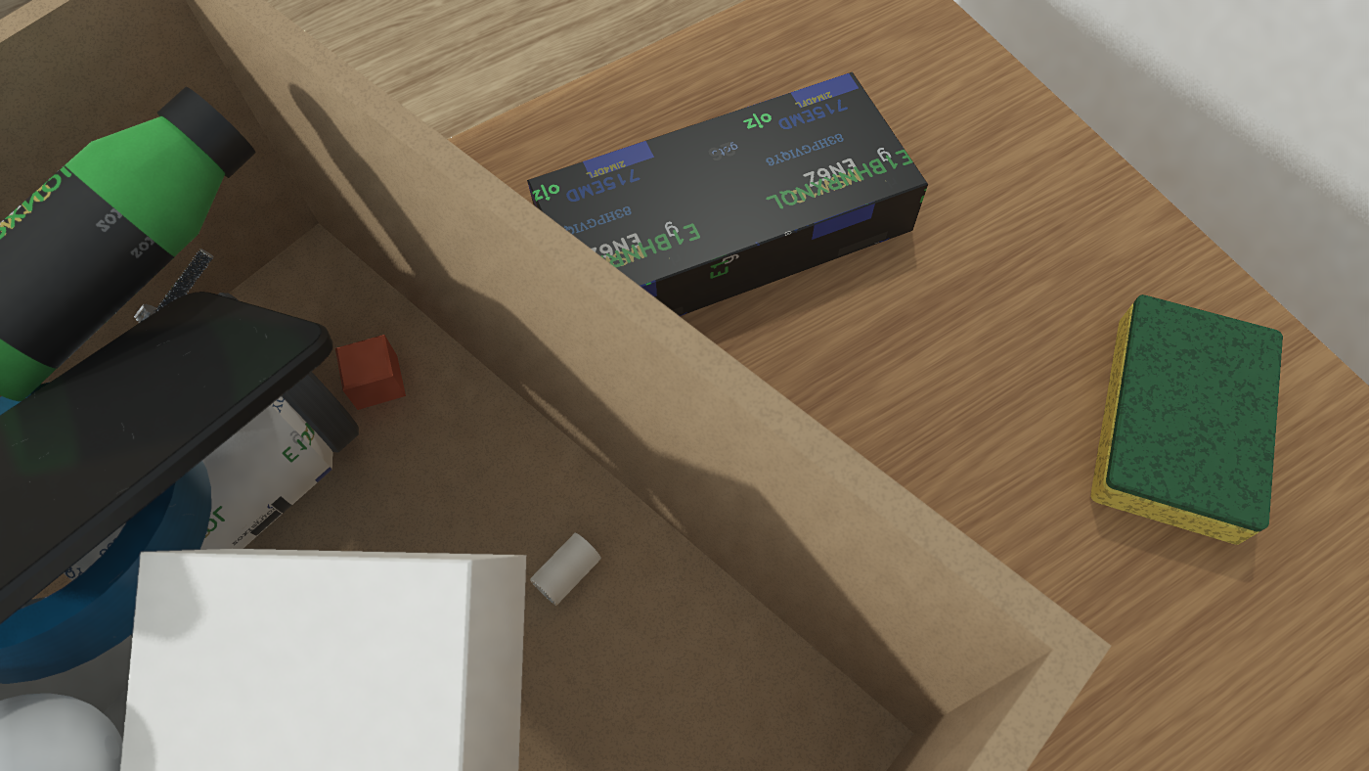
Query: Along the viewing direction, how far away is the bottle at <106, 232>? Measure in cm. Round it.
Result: 31
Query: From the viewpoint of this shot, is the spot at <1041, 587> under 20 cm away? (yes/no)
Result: no
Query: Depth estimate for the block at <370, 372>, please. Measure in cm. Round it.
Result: 43
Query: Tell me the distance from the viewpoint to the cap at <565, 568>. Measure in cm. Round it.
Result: 39
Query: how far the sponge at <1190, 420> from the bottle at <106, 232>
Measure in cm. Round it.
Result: 43
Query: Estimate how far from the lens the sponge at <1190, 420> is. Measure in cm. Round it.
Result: 41
